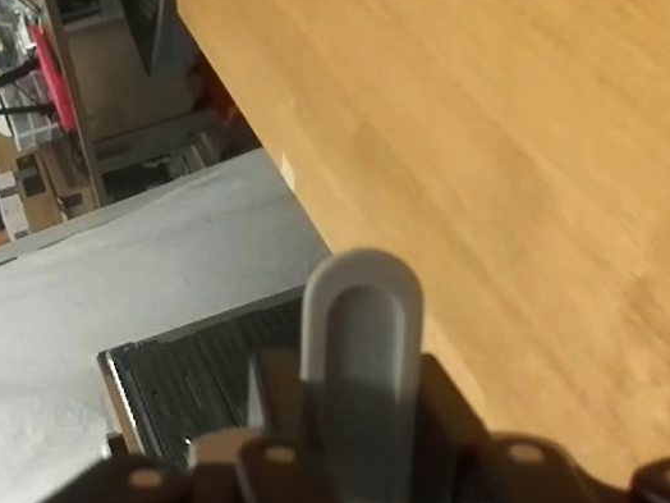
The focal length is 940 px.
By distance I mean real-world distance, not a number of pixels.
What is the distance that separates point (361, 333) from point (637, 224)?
20.2cm

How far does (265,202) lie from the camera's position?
2091 mm

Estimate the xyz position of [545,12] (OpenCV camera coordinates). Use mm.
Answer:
(69, -81, 341)

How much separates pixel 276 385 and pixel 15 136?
3.125m

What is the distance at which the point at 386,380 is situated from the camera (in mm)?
154

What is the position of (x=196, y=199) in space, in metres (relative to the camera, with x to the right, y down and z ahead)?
(-0.302, -0.115, 2.031)

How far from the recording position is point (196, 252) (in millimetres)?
2063

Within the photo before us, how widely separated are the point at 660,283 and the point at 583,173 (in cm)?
4.7

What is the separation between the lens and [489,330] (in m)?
0.463

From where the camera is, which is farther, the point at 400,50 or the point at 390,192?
the point at 390,192

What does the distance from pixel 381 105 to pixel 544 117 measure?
148mm

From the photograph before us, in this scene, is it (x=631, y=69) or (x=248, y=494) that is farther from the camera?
(x=631, y=69)

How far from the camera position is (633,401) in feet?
1.202

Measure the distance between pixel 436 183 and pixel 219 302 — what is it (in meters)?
1.690

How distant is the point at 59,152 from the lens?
10.080 ft

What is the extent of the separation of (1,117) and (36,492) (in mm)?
1451

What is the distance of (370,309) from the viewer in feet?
0.500

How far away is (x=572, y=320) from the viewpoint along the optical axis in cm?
38.9

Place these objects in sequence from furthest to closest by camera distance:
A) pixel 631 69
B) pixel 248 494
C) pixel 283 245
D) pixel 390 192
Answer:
pixel 283 245 > pixel 390 192 > pixel 631 69 > pixel 248 494

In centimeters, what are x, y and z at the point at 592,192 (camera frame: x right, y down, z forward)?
(8.8, -2.0, 34.9)

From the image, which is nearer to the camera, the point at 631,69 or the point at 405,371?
the point at 405,371

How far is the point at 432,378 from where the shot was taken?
6.33 inches

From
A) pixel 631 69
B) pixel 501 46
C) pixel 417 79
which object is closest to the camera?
pixel 631 69
